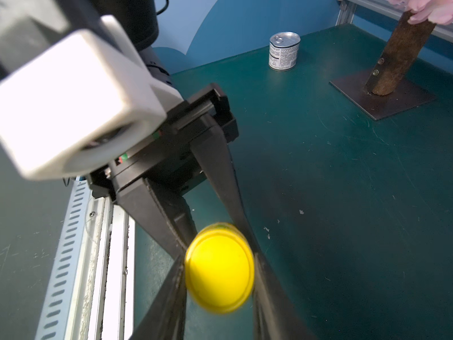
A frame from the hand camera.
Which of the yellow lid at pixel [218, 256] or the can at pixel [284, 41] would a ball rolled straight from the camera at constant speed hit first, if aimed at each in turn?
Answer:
the yellow lid
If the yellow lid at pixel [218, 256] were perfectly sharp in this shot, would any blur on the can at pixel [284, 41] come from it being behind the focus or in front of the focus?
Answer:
behind the focus
